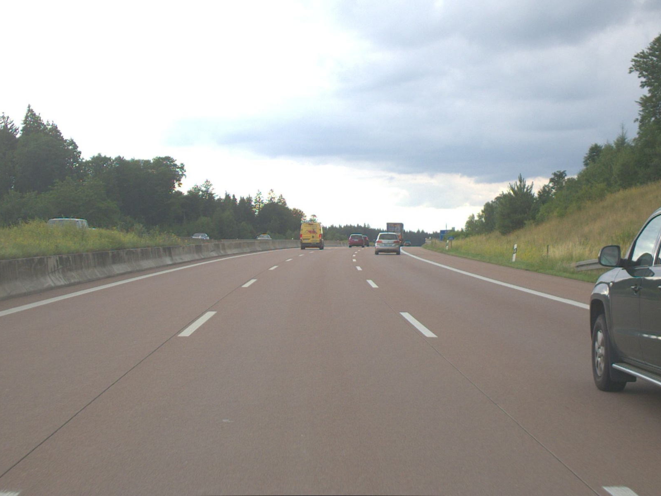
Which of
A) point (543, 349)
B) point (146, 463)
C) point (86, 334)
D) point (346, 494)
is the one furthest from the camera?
point (86, 334)

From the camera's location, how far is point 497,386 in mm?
13964

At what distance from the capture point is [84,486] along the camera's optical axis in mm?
8326

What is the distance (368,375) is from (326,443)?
4.59 m

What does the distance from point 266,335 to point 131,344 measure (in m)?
2.51

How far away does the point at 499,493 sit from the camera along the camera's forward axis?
8.31m

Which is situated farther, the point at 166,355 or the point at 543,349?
the point at 543,349

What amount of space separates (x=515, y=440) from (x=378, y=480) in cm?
203

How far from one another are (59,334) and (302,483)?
38.7ft

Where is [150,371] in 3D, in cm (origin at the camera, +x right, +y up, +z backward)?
(-190, -129, -1492)

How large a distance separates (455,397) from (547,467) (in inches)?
151

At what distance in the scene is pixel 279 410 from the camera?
11865 mm

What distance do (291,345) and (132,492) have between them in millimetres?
10353

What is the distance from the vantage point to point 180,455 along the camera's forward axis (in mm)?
9454

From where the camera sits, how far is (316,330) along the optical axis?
2121 cm

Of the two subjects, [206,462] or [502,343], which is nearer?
[206,462]

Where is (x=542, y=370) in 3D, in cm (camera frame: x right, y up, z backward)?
(232, -133, -1549)

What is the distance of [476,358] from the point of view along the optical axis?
16793 mm

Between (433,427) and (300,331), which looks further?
(300,331)

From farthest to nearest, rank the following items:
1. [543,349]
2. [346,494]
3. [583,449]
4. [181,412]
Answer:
1. [543,349]
2. [181,412]
3. [583,449]
4. [346,494]

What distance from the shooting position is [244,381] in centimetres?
1409

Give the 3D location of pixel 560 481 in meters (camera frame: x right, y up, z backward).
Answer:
(1.40, -1.41, -8.63)

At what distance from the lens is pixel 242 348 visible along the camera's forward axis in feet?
58.6
